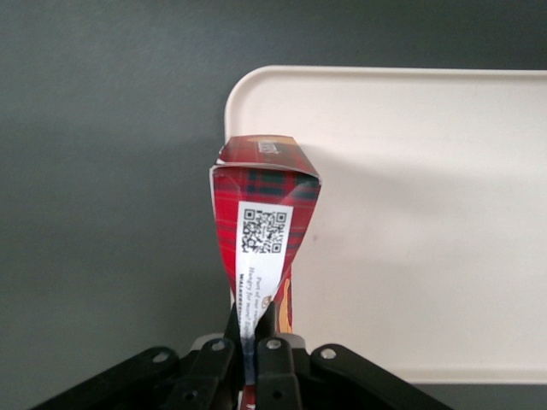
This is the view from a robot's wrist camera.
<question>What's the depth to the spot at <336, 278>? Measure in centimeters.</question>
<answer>28cm.</answer>
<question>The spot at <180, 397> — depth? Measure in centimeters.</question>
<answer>8cm.</answer>
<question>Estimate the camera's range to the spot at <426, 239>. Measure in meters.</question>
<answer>0.27m.</answer>
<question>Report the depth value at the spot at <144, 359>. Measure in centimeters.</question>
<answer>11cm.</answer>
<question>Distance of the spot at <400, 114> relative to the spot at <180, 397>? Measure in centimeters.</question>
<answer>23cm.</answer>
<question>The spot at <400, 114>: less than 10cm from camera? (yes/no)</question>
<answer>No.</answer>
